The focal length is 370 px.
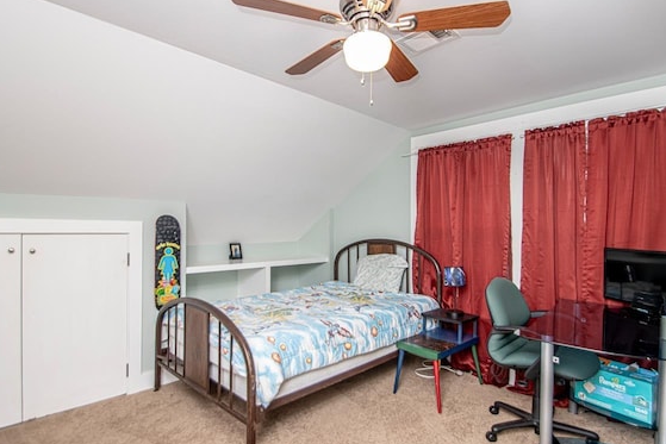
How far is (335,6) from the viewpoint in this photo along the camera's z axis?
1.94 metres

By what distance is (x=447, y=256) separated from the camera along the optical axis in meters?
3.80

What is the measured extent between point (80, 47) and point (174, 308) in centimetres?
196

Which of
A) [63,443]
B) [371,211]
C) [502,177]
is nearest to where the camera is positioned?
[63,443]

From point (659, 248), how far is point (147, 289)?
396 centimetres

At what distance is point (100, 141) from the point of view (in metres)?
2.65

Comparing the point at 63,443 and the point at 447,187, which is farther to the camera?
the point at 447,187

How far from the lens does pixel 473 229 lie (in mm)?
3598

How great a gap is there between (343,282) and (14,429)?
3156 mm

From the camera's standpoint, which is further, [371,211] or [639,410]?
[371,211]

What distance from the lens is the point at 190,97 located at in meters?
2.73

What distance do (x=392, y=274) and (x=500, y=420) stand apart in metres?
1.74

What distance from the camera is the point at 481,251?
3.54 meters

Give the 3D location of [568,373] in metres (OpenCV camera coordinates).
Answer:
(1.41, 0.91, 2.23)

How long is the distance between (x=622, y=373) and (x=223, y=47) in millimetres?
3466

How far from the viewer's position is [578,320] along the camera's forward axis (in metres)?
2.38

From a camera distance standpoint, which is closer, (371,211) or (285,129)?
(285,129)

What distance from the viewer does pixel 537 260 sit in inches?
127

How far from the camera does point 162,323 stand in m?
3.22

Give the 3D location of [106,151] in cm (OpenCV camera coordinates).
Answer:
(-166, -51, 274)

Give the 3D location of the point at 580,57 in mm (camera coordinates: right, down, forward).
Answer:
(1646, -1091, 2520)

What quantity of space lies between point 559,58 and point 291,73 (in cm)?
182

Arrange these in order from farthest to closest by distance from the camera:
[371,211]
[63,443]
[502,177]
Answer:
1. [371,211]
2. [502,177]
3. [63,443]
